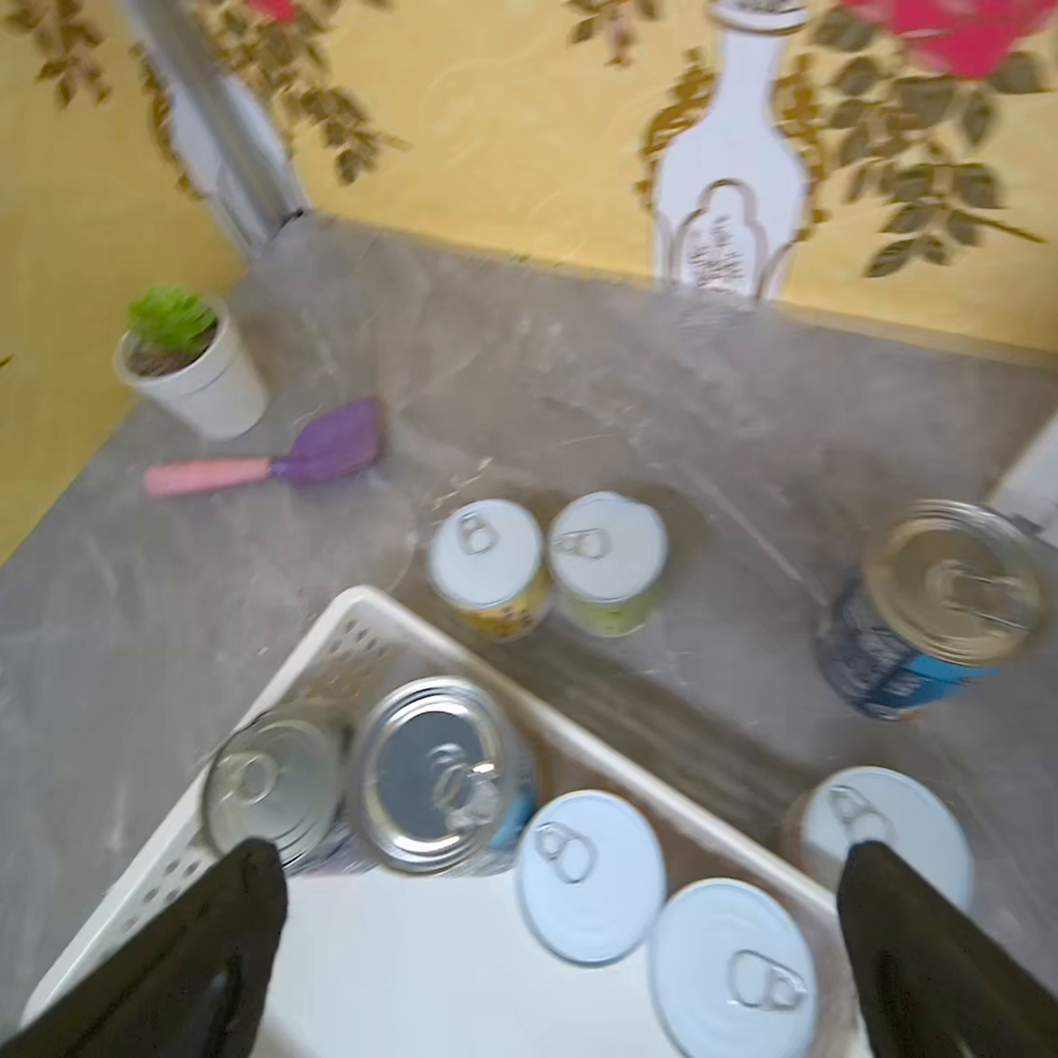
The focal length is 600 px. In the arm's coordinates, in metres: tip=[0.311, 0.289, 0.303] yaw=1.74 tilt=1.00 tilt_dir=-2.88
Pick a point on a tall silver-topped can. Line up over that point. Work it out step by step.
Tall silver-topped can: pixel (441, 799)
Spot straight below the gripper: (615, 896)
Gap right in the image ≈ -0.079 m
Gap up in the image ≈ 0.036 m
Image right, in the arm's axes = (cos(yaw), sin(yaw)) = (cos(1.74), sin(1.74)) = (-0.168, 0.986)
Image up, in the arm's axes = (-sin(yaw), cos(yaw)) = (-0.986, -0.168)
Move = gap right × image right + gap up × image up = -0.079 × (-0.168, 0.986) + 0.036 × (-0.986, -0.168) = (-0.022, -0.084) m
Target = tip + move = (0.311, 0.289) + (-0.022, -0.084) = (0.289, 0.205) m
Length of the move = √((-0.022)² + (-0.084)²) = 0.087 m
Lined up before the move (within 0.02 m)? 0.087 ≥ 0.02, so no
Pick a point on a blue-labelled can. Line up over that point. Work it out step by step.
Blue-labelled can: pixel (941, 607)
Spot straight below the gripper: (615, 896)
Gap right in the image ≈ 0.168 m
Gap up in the image ≈ 0.117 m
Image right, in the arm's axes = (cos(yaw), sin(yaw)) = (cos(1.74), sin(1.74)) = (-0.168, 0.986)
Image up, in the arm's axes = (-sin(yaw), cos(yaw)) = (-0.986, -0.168)
Move = gap right × image right + gap up × image up = 0.168 × (-0.168, 0.986) + 0.117 × (-0.986, -0.168) = (-0.144, 0.146) m
Target = tip + move = (0.311, 0.289) + (-0.144, 0.146) = (0.167, 0.435) m
Length of the move = √((-0.144)² + 0.146²) = 0.205 m
Lined up before the move (within 0.02 m)? 0.205 ≥ 0.02, so no
